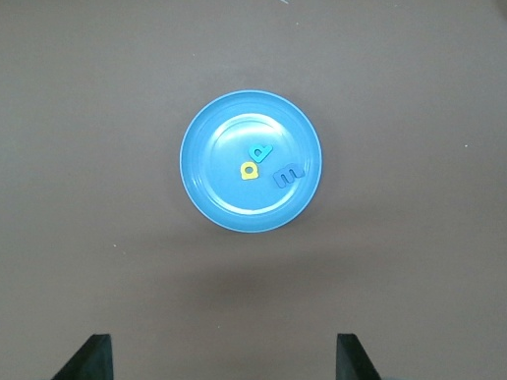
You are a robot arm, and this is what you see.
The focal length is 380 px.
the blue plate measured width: 8 inches
